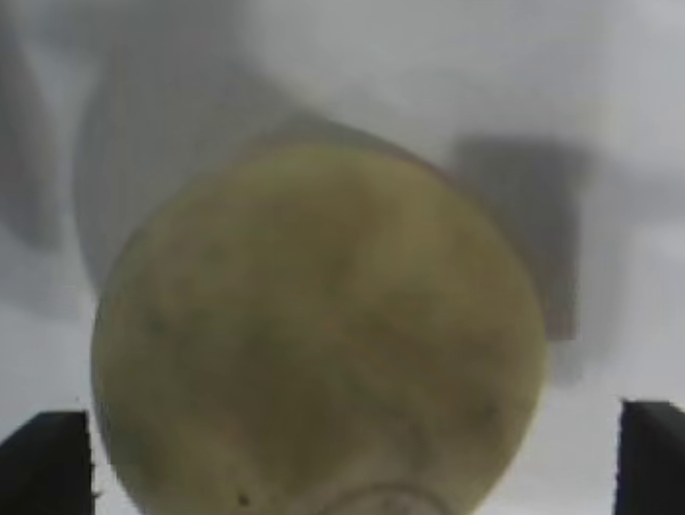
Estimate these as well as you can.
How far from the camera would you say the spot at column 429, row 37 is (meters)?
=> around 0.153 metres
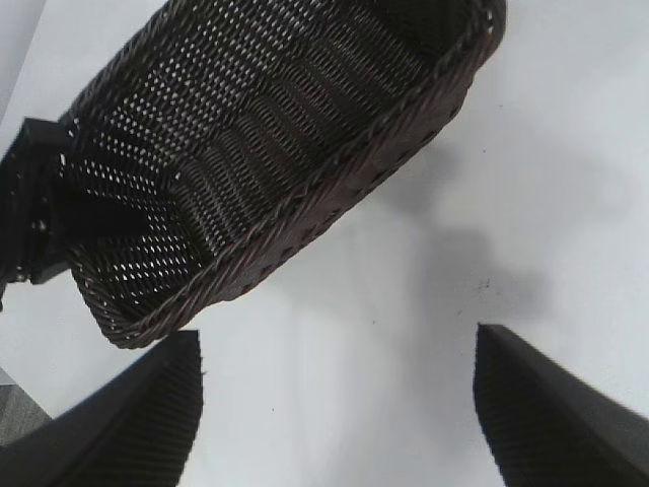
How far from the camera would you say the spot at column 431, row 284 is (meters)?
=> around 0.334 metres
